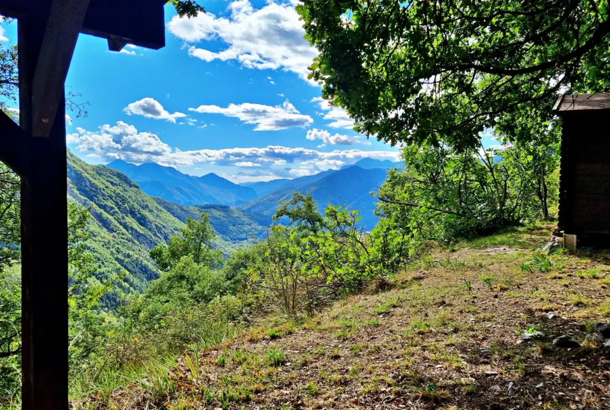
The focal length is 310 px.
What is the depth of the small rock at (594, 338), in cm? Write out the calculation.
Opposite edges: (585, 336), (603, 338)
Actual size ≈ 18.1 cm
Size in the image = √((603 - 585)² + (338 - 336)²) = 18 px
Depth = focal length · actual size / size in the image = 310 · 18.1 / 18 = 311.7 cm
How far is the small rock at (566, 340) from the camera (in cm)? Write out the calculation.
Opposite edges: (552, 341), (579, 343)
Actual size ≈ 27.5 cm
Size in the image = √((579 - 552)² + (343 - 341)²) = 27 px
Depth = focal length · actual size / size in the image = 310 · 27.5 / 27 = 315.7 cm
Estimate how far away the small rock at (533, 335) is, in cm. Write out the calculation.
Opposite edges: (520, 337), (544, 333)
Actual size ≈ 27.0 cm
Size in the image = √((544 - 520)² + (337 - 333)²) = 24 px
Depth = focal length · actual size / size in the image = 310 · 27.0 / 24 = 348.8 cm
